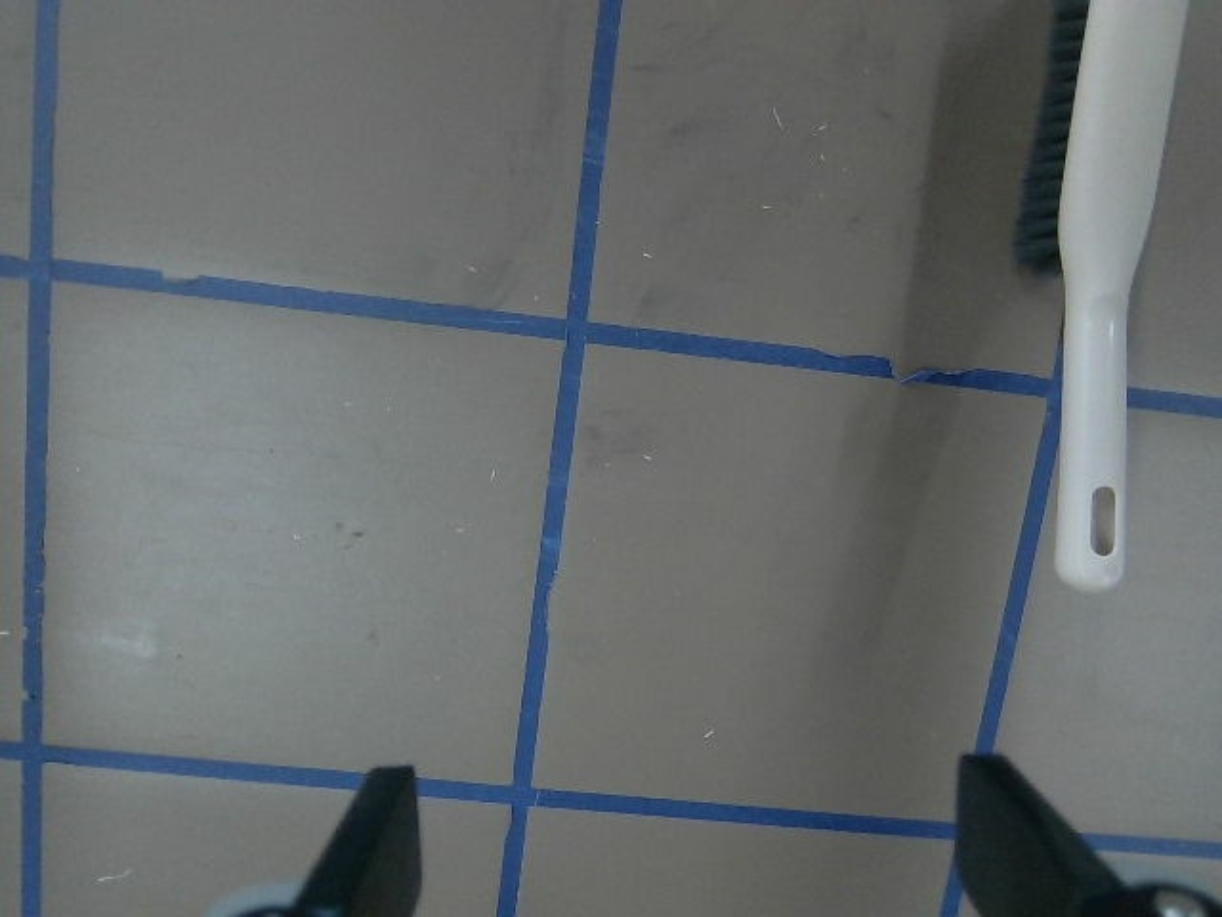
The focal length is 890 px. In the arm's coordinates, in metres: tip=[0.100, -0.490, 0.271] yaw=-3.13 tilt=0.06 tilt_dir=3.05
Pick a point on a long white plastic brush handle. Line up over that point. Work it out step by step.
Long white plastic brush handle: pixel (1135, 37)
Where the gripper would land: (613, 519)
Error right in the image ≈ 0.209 m
Error up in the image ≈ 0.198 m
Image right, in the arm's axes = (cos(yaw), sin(yaw)) = (cos(-3.13), sin(-3.13)) = (-1.000, -0.012)
Image up, in the arm's axes = (-sin(yaw), cos(yaw)) = (0.012, -1.000)
Move = error right × image right + error up × image up = 0.209 × (-1.000, -0.012) + 0.198 × (0.012, -1.000) = (-0.207, -0.201) m
Goal = tip + move = (0.100, -0.490) + (-0.207, -0.201) = (-0.107, -0.691) m
Distance to move = √((-0.207)² + (-0.201)²) = 0.289 m
Lined up to begin with (within 0.02 m)? 0.289 ≥ 0.02, so no
